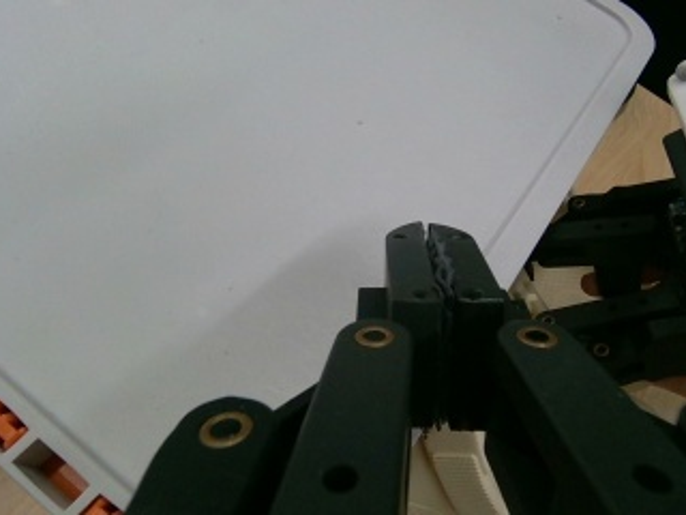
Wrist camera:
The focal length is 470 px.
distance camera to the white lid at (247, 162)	5 in
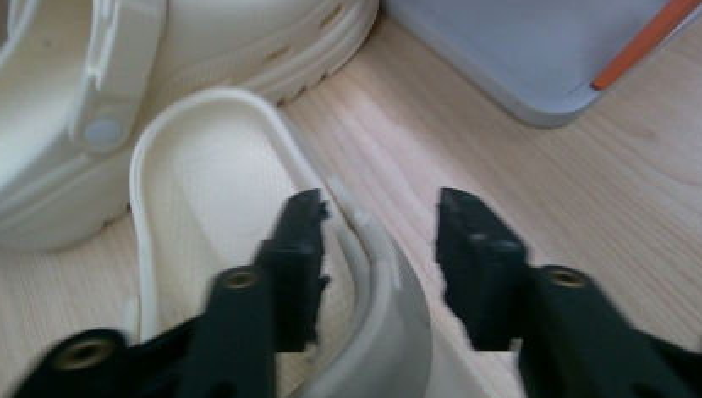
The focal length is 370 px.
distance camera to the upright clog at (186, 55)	6 in
